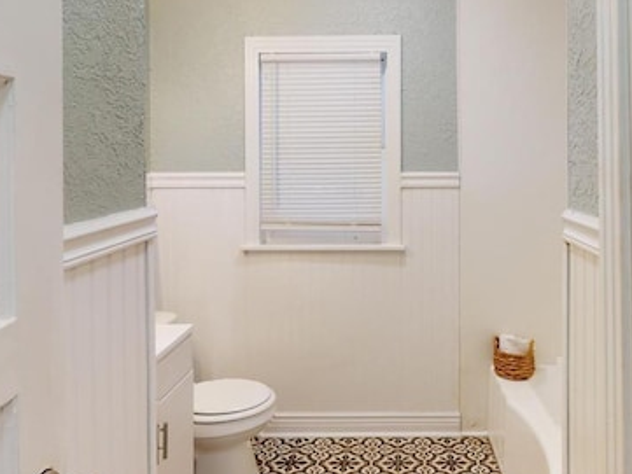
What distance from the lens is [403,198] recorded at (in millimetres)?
3078

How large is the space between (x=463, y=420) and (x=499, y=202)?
1.13 metres

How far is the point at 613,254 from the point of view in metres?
0.82

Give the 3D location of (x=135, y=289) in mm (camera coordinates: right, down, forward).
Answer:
(-392, 117, 1337)

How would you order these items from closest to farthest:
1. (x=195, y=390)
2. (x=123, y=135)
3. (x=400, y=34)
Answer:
(x=123, y=135) → (x=195, y=390) → (x=400, y=34)

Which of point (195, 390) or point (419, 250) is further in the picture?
point (419, 250)

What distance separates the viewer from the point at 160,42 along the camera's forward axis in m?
3.14

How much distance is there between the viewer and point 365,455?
2.83 meters

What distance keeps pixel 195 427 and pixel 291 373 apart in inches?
34.0

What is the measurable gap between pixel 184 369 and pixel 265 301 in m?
0.99

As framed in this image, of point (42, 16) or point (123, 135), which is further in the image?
point (123, 135)

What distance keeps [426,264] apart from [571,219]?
1901 mm

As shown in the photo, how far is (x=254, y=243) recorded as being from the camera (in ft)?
10.3

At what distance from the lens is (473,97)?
9.93 feet

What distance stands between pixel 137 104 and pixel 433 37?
6.80 feet

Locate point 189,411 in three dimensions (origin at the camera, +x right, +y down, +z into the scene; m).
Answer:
(-0.46, 0.64, 2.20)

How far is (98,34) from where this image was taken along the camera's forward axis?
1164 millimetres

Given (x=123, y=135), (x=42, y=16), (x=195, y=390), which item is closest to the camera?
(x=42, y=16)

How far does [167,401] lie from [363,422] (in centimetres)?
138

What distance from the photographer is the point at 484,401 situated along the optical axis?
302 centimetres

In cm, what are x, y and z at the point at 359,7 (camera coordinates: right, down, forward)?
(22, -112, 306)

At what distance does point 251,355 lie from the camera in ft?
10.2

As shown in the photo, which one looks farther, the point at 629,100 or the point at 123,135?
the point at 123,135
